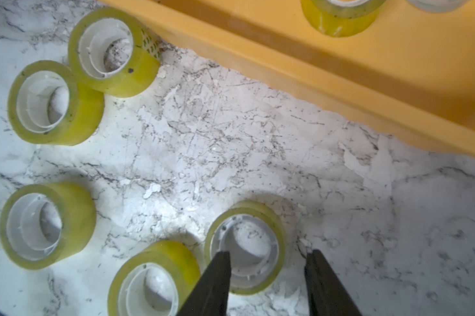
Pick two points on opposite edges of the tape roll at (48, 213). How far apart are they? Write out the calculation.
Physical size ~ 4.5 cm
Edges: (30, 185), (63, 258)
Size in pixels = sqrt((63 - 30)**2 + (258 - 185)**2) = 80 px
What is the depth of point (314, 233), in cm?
12.8
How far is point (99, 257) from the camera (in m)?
0.14
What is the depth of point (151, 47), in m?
0.14
